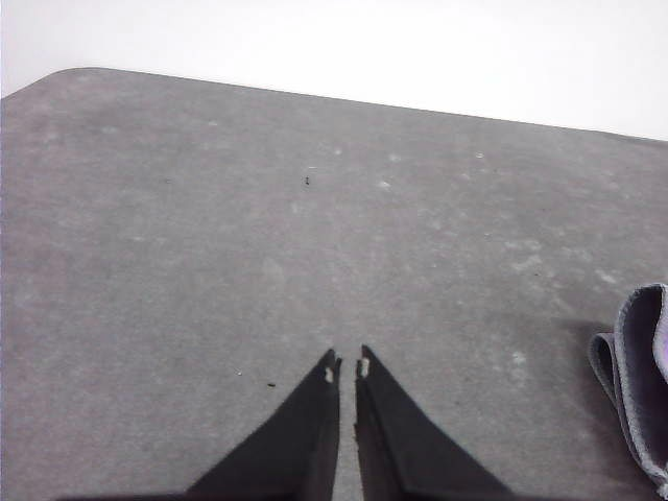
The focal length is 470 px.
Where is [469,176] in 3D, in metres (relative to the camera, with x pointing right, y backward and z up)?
(0.135, -0.525, 0.081)

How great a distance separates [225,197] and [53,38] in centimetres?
44.2

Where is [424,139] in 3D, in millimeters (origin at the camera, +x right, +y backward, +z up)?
(99, -612, 142)

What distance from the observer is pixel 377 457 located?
8.4 centimetres

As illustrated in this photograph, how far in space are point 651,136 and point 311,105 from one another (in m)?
0.525

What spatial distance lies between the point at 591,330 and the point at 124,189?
1.243ft

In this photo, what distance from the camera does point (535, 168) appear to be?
0.575 m

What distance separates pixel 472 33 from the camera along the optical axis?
2.135 ft

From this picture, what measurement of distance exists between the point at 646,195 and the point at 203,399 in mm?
537

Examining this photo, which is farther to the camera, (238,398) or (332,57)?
(332,57)

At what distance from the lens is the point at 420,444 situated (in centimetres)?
8.1

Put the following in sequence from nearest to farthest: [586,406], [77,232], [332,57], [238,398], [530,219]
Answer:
[238,398] → [586,406] → [77,232] → [530,219] → [332,57]

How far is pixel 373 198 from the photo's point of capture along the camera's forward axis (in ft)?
1.481

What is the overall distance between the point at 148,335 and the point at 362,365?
7.80 inches

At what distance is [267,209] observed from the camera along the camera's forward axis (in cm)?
40.7

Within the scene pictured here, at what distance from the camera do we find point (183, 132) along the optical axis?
0.518 meters

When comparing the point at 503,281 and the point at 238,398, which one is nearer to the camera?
the point at 238,398

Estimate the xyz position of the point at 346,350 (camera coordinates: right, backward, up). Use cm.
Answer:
(-0.1, -28.2, -6.0)

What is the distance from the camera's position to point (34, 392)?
231 millimetres

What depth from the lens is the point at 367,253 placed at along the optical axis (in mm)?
373

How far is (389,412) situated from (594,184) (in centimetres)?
55.4

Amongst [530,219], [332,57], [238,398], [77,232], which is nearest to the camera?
[238,398]
